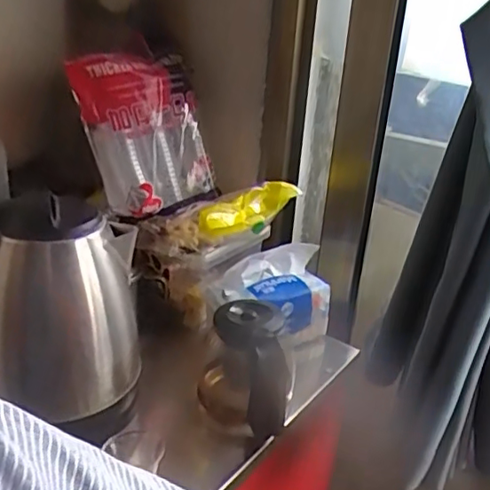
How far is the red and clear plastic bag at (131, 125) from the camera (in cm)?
76.7
